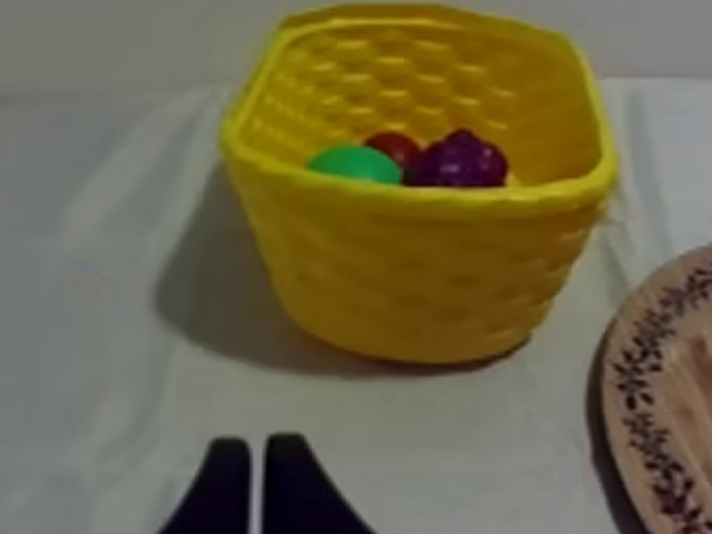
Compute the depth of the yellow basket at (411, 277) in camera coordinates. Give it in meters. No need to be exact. 0.38 m
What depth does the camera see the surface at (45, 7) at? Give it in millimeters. 658 mm
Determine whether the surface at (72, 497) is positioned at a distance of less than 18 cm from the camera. No
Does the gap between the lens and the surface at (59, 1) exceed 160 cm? No
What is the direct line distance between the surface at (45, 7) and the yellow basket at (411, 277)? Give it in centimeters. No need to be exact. 47 cm
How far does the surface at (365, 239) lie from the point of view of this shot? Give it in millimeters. 371 mm
